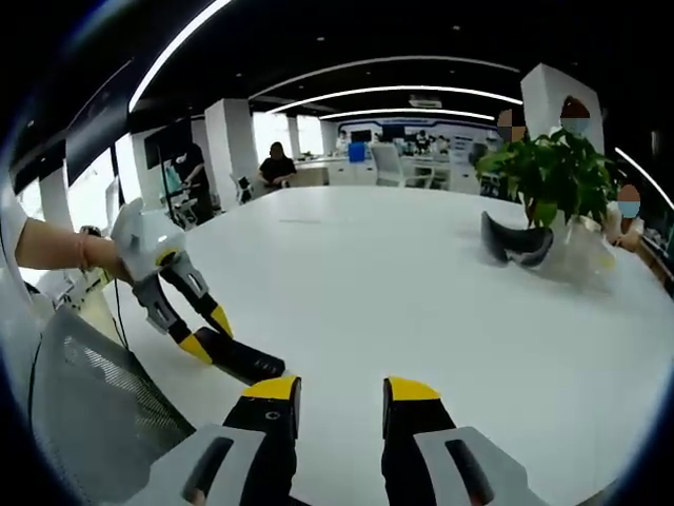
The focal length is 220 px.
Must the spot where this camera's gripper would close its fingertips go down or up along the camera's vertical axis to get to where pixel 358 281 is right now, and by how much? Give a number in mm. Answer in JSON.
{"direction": "up", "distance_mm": 34}

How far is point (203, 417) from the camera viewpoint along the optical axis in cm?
16.1

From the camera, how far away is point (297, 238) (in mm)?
548

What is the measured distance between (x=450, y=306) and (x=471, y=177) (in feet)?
7.982

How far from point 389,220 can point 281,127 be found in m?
4.984

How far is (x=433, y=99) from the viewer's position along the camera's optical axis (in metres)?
3.680

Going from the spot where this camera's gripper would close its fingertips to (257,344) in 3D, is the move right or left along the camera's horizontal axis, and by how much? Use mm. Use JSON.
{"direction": "left", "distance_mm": 115}

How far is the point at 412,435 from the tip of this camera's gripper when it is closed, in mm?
70

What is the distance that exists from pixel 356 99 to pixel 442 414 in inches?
227.27

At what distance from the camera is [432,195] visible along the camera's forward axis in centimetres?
86.2

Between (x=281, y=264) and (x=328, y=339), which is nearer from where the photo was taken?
(x=328, y=339)

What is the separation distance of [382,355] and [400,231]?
0.368m

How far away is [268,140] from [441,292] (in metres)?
4.890

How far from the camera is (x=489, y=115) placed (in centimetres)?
351.6

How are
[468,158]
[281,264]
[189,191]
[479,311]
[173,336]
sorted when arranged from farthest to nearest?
[468,158] > [189,191] > [281,264] > [479,311] > [173,336]

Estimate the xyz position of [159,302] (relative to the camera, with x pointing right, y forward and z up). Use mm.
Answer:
(-206, 193, -38)

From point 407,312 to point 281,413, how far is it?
24.3 cm

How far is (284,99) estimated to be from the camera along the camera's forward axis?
11.545 feet

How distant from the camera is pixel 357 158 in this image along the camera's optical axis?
9.974ft

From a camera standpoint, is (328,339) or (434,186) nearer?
(328,339)

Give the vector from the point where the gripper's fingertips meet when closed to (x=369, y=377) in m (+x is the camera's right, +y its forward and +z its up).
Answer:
(0.020, 0.080, -0.057)

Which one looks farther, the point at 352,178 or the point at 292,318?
the point at 352,178

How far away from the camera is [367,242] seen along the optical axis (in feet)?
1.600

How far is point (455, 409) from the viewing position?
15.8 centimetres

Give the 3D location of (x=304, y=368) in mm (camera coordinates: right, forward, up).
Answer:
(-37, 224, -109)

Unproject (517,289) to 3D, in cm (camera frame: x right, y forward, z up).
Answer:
(30.6, 29.0, -3.5)

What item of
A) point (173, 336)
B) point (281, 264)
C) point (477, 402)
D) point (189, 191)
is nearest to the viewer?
point (477, 402)
